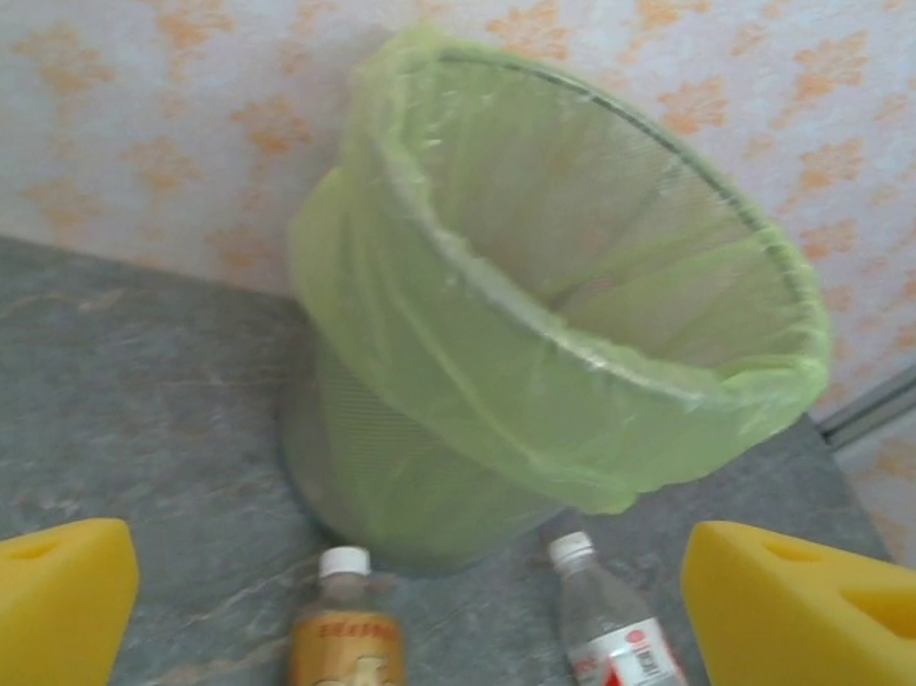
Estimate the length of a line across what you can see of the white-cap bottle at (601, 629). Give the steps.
Actual size ≈ 6.6 cm
Edge pixels: (564, 647), (647, 607)
Apparent size = √((647 − 564)² + (647 − 607)²) = 92 px
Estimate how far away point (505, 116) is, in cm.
39.9
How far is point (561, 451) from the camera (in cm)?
28.7
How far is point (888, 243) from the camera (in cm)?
57.4
